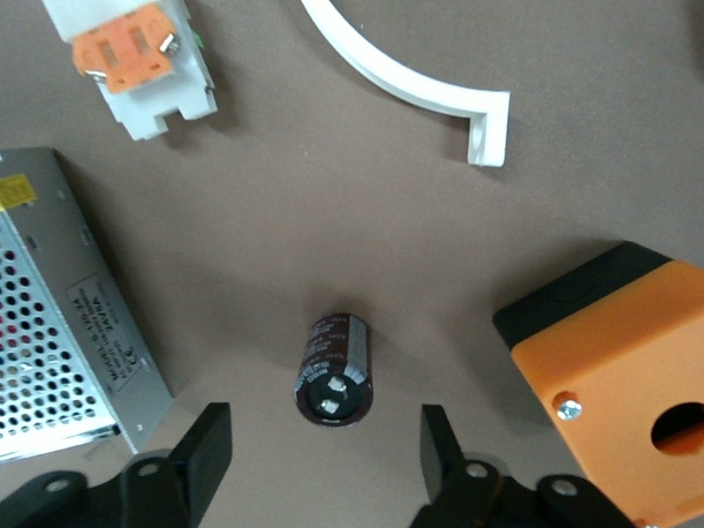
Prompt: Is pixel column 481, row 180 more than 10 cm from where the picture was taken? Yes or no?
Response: Yes.

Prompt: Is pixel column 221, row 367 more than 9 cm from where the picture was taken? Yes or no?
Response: Yes.

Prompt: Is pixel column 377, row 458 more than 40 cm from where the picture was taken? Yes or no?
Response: No.

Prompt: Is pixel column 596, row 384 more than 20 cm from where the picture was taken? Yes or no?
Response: No.

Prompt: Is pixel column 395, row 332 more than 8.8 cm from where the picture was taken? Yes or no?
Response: Yes.

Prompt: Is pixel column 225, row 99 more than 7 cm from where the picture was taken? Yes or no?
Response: Yes.

